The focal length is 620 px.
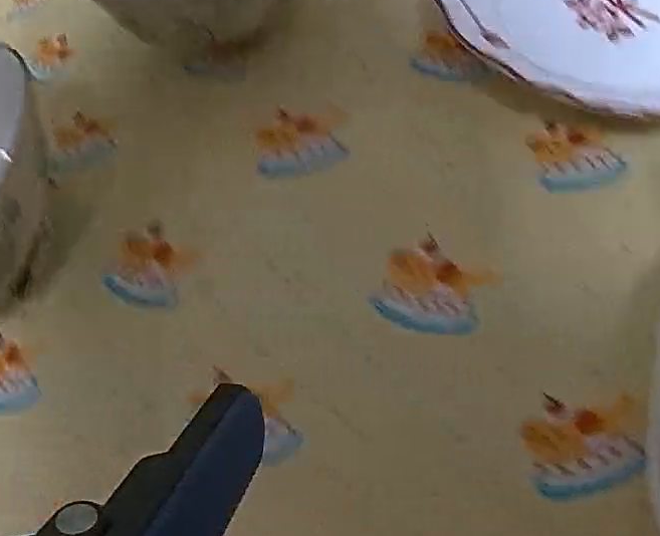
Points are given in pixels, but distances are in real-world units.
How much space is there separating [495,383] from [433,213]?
7.1 centimetres

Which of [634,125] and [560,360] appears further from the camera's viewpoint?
[634,125]

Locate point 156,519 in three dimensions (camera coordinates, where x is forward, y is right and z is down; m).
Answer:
(0.081, -0.026, 0.035)

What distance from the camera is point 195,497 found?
0.298 ft

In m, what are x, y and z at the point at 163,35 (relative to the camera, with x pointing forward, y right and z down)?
(0.252, -0.078, -0.098)

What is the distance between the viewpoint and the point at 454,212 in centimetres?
23.2

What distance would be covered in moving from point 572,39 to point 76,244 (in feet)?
0.795

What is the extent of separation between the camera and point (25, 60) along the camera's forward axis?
33.0 cm

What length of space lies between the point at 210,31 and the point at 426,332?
0.155 m

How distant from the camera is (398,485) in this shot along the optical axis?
19.4 cm

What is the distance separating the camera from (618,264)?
0.685 ft

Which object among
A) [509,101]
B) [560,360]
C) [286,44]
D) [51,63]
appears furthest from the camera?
[51,63]

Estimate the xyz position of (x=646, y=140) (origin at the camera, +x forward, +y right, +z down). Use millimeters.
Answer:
(229, 131, -53)

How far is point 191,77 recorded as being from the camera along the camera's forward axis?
29.3 centimetres

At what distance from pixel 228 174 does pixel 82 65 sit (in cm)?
13.2

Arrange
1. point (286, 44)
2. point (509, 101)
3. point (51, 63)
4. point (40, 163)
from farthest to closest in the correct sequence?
point (51, 63) > point (286, 44) > point (509, 101) > point (40, 163)

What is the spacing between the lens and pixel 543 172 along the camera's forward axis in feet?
0.762

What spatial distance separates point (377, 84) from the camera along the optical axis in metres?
0.267

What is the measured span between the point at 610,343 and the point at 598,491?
53mm

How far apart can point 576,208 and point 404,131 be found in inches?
3.08

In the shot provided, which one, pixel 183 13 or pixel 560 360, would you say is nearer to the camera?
pixel 560 360

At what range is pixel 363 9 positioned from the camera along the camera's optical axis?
0.292 m

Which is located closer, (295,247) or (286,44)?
(295,247)
